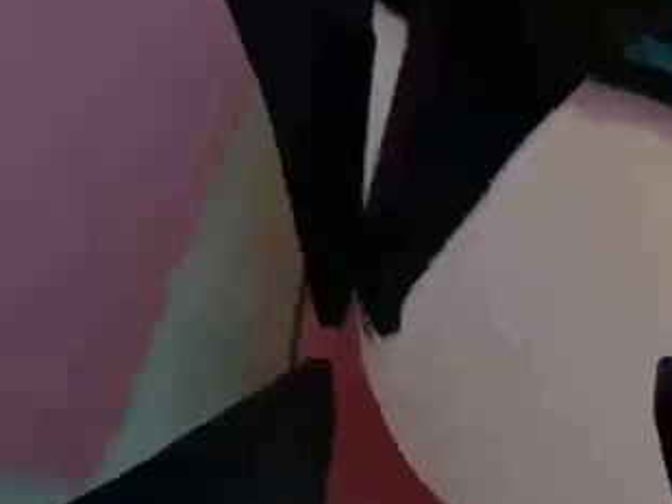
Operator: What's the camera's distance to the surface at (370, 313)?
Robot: 12.1 cm
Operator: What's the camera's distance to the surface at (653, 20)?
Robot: 8.3 cm
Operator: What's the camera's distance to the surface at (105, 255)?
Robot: 20.9 cm
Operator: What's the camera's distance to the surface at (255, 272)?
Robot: 21.7 cm
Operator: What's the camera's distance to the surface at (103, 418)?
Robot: 17.7 cm
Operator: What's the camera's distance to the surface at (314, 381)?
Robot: 9.5 cm
